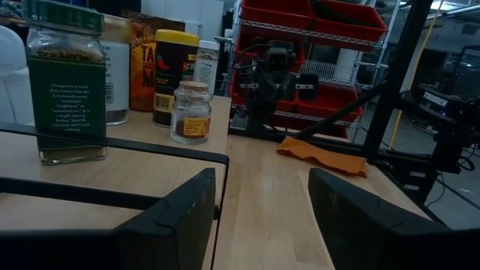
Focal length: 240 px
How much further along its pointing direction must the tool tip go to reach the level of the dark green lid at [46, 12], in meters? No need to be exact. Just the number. 0.07
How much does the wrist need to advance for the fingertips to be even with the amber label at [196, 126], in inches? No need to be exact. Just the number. 5
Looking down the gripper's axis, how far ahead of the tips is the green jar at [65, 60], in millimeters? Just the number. 71
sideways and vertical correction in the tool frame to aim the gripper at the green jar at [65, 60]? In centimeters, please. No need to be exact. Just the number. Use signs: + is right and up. (-13, 5)
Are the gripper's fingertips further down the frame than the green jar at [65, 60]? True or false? True.
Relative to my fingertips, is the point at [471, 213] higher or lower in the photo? Lower.
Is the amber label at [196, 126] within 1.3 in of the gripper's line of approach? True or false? False.
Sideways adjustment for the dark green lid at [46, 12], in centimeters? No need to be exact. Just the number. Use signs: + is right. -13
